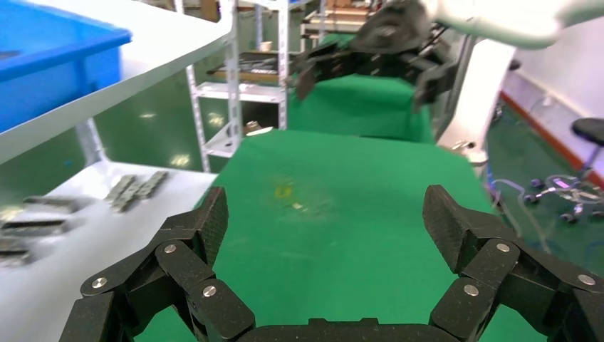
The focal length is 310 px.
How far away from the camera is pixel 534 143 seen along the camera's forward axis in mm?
2839

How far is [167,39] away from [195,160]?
1905 millimetres

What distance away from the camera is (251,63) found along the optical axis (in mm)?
1684

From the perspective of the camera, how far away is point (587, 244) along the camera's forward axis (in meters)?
1.844

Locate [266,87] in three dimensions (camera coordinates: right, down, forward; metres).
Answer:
(-0.183, -0.434, 1.548)

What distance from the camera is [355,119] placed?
1386 millimetres

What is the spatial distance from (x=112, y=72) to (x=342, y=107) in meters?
1.079

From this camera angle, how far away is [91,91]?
1.162 feet

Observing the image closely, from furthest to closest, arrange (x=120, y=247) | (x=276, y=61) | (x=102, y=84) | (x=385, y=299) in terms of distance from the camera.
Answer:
(x=276, y=61) > (x=120, y=247) > (x=385, y=299) > (x=102, y=84)

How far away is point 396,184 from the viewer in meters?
0.692

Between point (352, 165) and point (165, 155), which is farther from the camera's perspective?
point (165, 155)

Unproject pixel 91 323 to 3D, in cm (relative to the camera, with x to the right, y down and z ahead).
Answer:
(-5.5, 3.8, 8.0)

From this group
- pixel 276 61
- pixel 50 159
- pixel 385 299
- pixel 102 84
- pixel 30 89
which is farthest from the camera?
pixel 50 159

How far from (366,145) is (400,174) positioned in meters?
0.145

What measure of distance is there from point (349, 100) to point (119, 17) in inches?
36.95

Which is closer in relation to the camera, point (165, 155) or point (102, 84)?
point (102, 84)

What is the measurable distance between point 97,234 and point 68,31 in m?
0.457

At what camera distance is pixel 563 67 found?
2.810 meters

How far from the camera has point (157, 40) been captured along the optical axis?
0.556 metres

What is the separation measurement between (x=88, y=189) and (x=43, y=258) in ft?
0.798

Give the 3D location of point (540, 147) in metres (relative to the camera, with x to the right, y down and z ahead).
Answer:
(2.159, -0.252, 2.791)

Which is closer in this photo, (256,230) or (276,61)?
(256,230)

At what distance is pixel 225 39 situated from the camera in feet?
2.127
